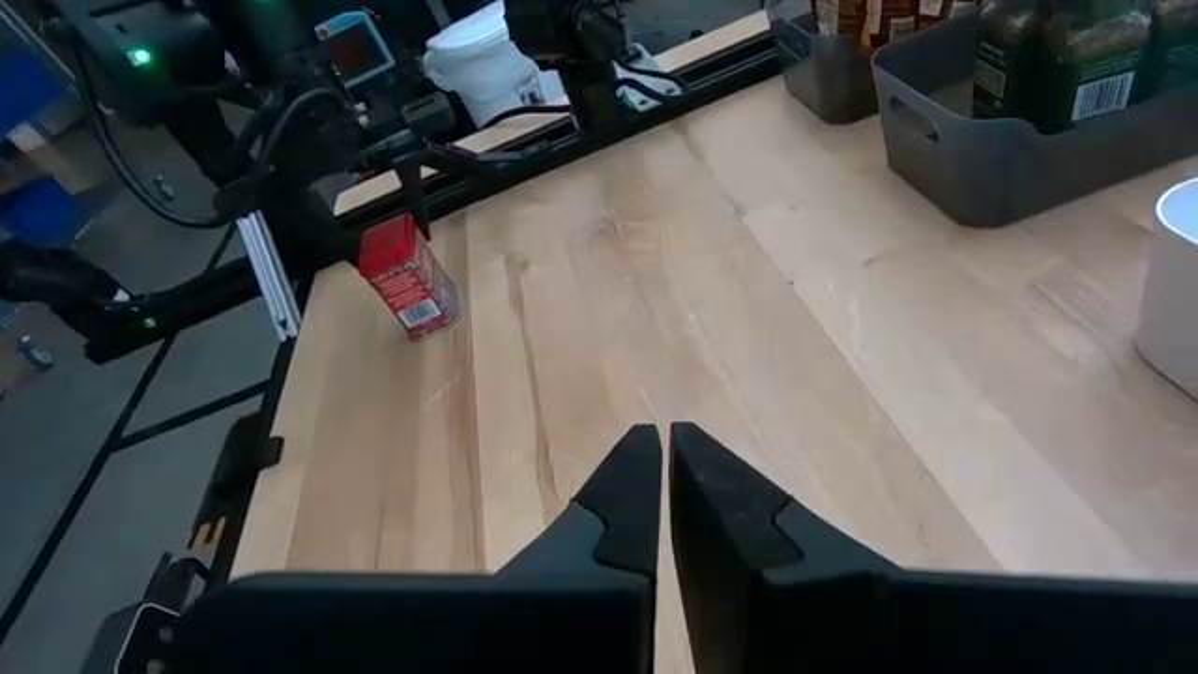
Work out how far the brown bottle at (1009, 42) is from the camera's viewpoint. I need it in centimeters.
39.1
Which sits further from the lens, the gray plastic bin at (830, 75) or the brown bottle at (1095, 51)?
gray plastic bin
